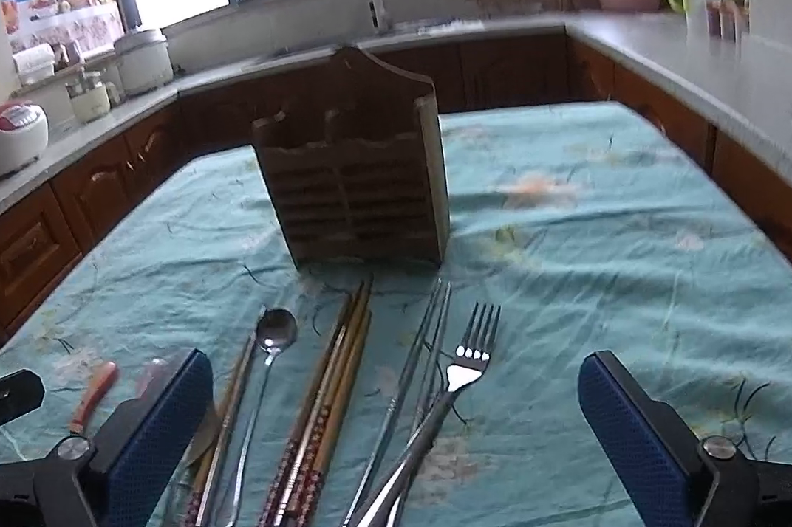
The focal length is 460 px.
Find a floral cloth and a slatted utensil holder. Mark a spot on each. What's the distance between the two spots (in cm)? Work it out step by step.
Floral cloth: at (586, 224), depth ≈ 36.4 cm
Slatted utensil holder: at (352, 167), depth ≈ 33.5 cm
Gap across the image ≈ 20.1 cm
Depth gap = 36.4 − 33.5 = 2.9 cm
Distance = √(gap across the image² + depth gap²) = √(20.1² + 2.9²) = 20.3 cm
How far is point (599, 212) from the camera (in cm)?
37.4
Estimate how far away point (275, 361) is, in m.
0.295
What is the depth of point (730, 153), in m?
0.446
